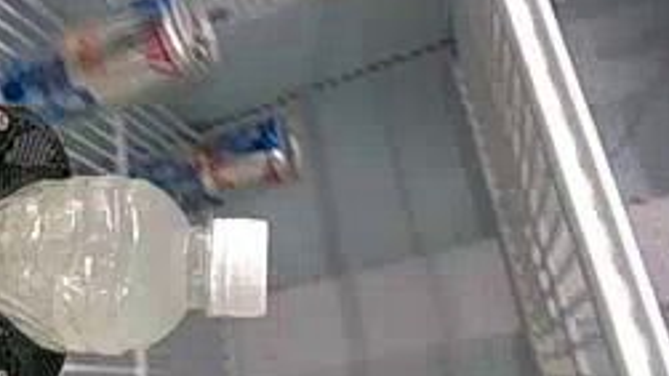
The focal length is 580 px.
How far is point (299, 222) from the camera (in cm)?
59.9
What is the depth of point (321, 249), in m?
0.585
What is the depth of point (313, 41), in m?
0.518
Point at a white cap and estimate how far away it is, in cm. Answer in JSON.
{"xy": [238, 236], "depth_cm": 16.2}
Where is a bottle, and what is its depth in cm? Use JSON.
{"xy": [81, 257], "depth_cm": 14.7}
